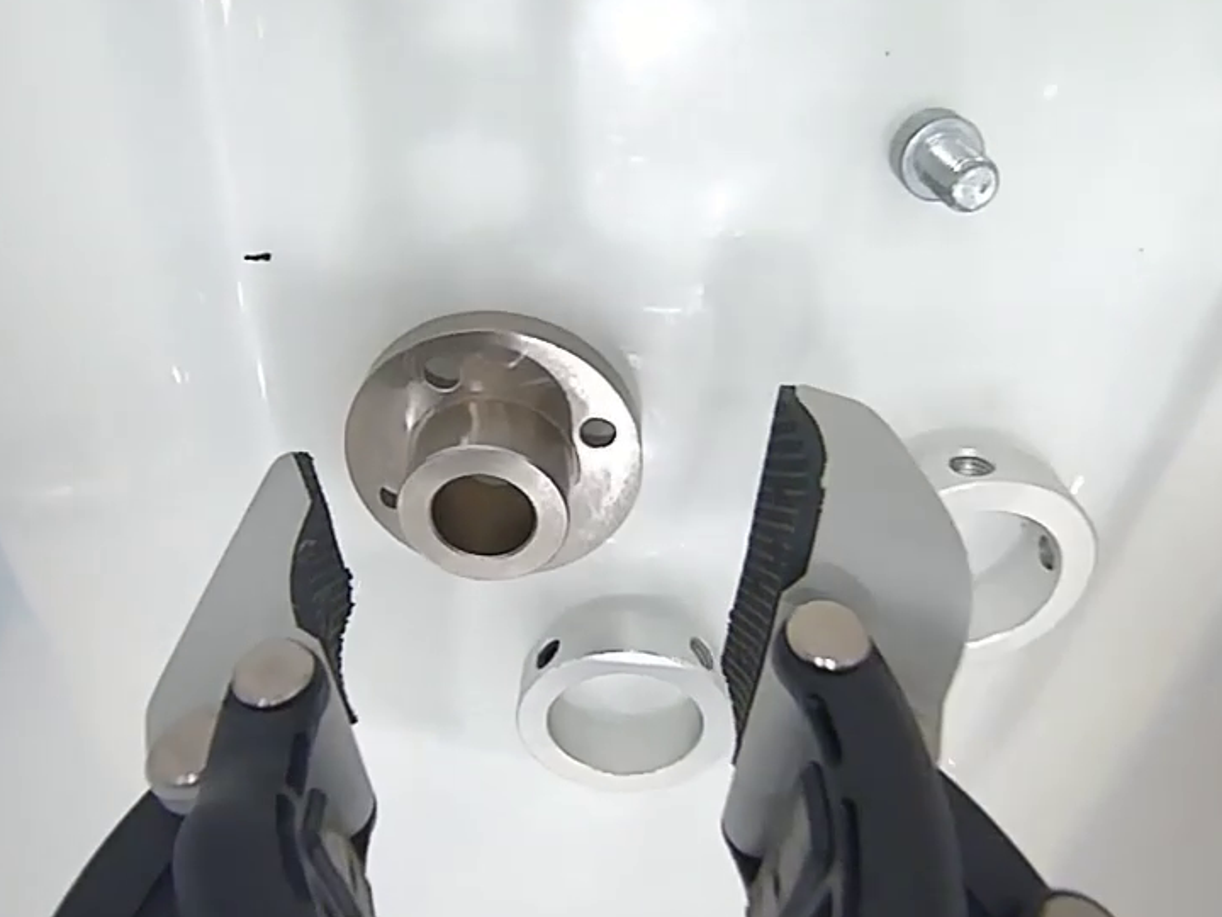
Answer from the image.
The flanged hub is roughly 5 centimeters across.
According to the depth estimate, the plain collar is 21 centimeters from the camera.
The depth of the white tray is 13 centimeters.
